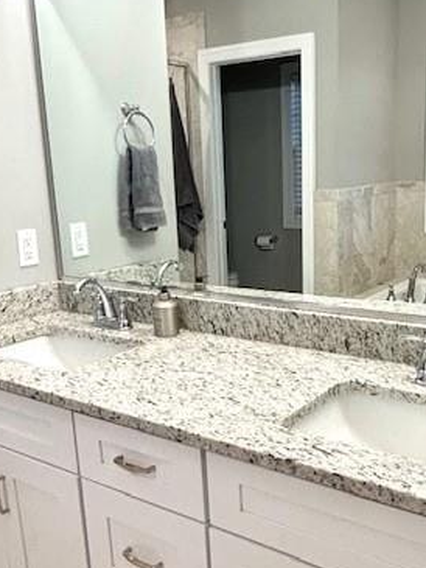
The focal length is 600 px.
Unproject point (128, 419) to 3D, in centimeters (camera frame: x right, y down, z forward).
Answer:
(-17, 27, 122)

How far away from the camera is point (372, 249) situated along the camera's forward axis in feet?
4.94

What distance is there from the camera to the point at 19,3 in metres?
1.97

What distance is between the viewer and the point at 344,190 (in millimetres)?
1527

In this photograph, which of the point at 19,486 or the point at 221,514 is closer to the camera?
the point at 221,514

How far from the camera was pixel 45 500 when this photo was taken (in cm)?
151

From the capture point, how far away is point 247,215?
1.72m

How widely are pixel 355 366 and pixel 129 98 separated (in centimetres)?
115

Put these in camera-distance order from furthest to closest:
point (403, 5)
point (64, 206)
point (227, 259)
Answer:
point (64, 206)
point (227, 259)
point (403, 5)

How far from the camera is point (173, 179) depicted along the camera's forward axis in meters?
1.87

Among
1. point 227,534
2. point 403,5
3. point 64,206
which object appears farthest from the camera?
point 64,206

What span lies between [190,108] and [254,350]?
74cm

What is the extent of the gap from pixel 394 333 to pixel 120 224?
41.3 inches

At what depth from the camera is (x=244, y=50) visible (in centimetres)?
163

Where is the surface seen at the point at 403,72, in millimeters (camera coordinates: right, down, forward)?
(452, -499, 1412)

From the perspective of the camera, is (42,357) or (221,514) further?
(42,357)

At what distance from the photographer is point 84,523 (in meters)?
1.42

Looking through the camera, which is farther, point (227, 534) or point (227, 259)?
point (227, 259)

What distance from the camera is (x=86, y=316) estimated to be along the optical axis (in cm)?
207

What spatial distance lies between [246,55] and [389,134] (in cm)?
46

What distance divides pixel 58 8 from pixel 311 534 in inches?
70.2

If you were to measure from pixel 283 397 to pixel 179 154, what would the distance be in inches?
35.2

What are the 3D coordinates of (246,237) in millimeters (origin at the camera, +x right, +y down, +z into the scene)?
(98, -133, 1737)
